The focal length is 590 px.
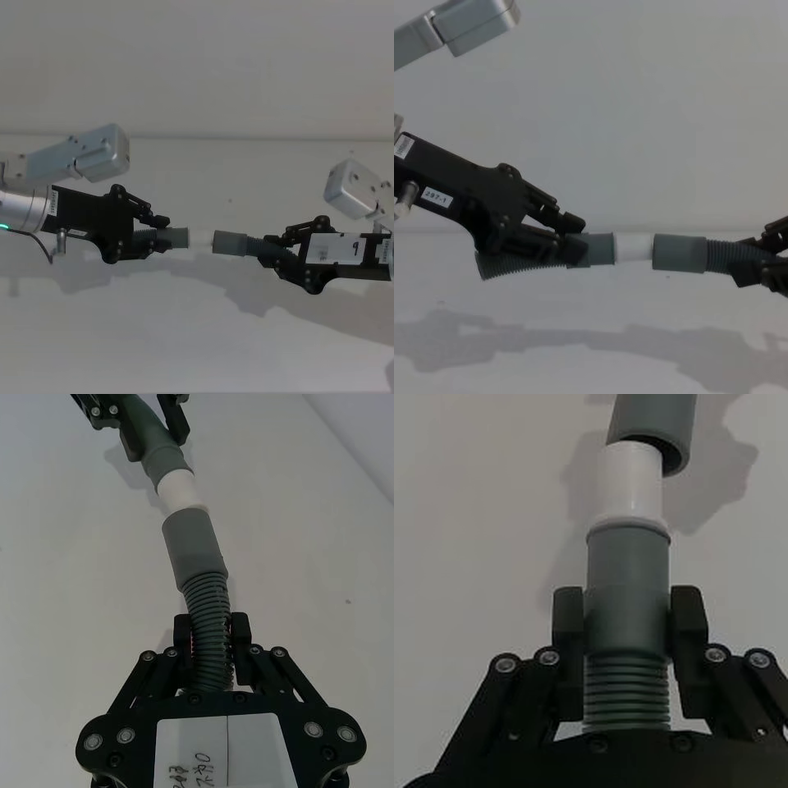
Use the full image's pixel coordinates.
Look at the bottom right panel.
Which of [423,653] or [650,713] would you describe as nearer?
[650,713]

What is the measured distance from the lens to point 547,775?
0.10 meters

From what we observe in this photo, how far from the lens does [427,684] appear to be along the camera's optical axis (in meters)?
0.26

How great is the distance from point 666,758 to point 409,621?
206 millimetres

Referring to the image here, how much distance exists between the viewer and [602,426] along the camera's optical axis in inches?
12.81

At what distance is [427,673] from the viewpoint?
267mm

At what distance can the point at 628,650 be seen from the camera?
0.475 ft

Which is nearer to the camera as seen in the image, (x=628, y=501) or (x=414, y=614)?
(x=628, y=501)

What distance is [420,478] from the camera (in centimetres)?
32.6

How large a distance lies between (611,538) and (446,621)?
0.474 ft

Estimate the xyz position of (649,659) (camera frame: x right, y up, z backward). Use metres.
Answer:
(0.014, -0.016, -0.146)

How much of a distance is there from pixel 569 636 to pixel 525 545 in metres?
0.16

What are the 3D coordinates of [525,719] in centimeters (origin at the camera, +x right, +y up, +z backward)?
(-1.3, -2.6, -12.2)

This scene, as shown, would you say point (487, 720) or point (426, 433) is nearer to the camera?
point (487, 720)

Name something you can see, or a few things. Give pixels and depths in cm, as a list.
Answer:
- sleeve (658, 408): 17.1 cm

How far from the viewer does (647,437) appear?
0.17m

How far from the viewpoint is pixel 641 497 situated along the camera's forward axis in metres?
0.16

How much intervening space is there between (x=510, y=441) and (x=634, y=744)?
0.26 metres
